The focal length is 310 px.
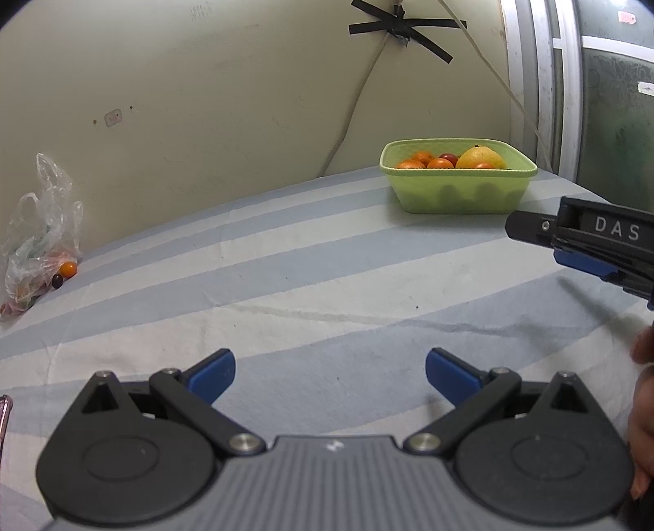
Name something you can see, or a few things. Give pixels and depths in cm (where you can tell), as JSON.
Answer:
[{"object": "clear plastic bag", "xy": [41, 237]}, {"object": "light green basket", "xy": [458, 196], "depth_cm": 28.2}, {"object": "dark red fruit", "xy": [448, 157]}, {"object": "large yellow fruit", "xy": [480, 158], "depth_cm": 28.5}, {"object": "striped cloth", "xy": [285, 265], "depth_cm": 27.3}, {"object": "small orange fruit", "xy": [68, 268]}]

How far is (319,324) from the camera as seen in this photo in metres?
0.208

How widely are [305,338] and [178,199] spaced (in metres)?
0.416

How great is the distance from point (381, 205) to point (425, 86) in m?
0.306

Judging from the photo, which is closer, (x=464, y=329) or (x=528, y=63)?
(x=464, y=329)

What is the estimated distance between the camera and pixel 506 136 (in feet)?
1.766

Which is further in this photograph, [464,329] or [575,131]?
[575,131]

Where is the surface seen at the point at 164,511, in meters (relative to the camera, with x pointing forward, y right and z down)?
(0.035, -0.029, 0.040)

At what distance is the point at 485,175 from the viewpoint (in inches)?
9.95

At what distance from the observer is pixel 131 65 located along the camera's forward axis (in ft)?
1.039

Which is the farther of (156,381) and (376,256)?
(376,256)

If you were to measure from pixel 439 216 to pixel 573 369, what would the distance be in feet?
0.685

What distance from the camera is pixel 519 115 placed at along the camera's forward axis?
18.95 inches

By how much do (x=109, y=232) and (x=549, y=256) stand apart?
66.9 cm

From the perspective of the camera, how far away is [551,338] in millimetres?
159

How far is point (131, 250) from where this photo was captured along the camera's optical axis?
396 mm

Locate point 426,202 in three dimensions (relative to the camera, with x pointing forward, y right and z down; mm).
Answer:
(300, 97, -82)

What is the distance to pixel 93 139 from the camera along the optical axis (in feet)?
1.190
